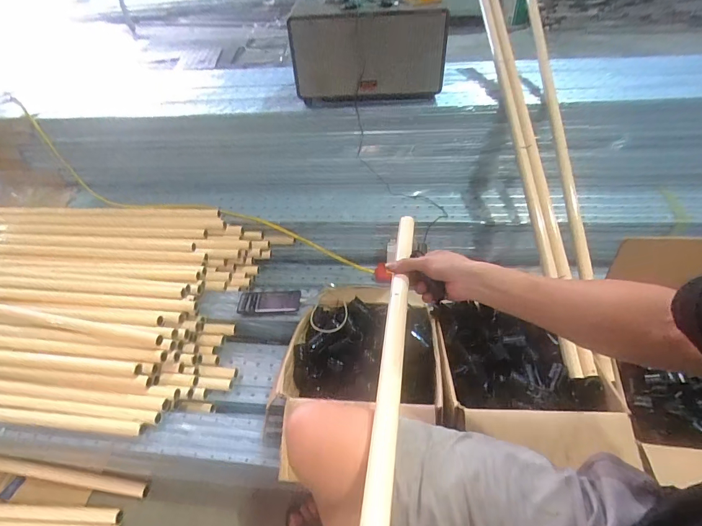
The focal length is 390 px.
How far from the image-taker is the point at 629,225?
43.57 inches

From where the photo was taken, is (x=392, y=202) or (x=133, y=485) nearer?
(x=133, y=485)

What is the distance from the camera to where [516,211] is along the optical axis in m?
1.12

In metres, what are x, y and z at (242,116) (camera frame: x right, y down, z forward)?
(-0.299, -0.406, 1.089)

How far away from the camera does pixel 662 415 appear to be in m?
0.78

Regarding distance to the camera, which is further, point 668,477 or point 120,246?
point 120,246

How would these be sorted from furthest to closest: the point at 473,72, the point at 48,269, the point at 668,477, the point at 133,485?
the point at 473,72 → the point at 48,269 → the point at 133,485 → the point at 668,477

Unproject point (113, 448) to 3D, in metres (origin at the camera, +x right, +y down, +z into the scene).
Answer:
(-0.483, 0.378, 0.802)

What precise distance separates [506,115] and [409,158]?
0.960ft

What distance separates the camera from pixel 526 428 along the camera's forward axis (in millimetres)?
647

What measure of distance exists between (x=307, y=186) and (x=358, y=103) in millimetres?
292

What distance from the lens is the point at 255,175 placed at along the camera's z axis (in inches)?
47.28

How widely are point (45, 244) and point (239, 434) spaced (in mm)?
804

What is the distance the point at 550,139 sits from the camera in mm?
1124

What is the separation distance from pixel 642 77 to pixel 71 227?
1715mm

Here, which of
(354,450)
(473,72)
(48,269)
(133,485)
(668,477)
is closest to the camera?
(354,450)

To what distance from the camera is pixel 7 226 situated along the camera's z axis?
114.7cm

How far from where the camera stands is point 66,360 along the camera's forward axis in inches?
34.26

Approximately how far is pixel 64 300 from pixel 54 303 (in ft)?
0.07

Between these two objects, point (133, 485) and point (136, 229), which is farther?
point (136, 229)

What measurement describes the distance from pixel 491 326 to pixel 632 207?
2.022 feet

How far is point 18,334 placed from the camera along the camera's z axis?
36.05 inches

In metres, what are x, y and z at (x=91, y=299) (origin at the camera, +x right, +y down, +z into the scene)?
(-0.642, 0.090, 0.975)
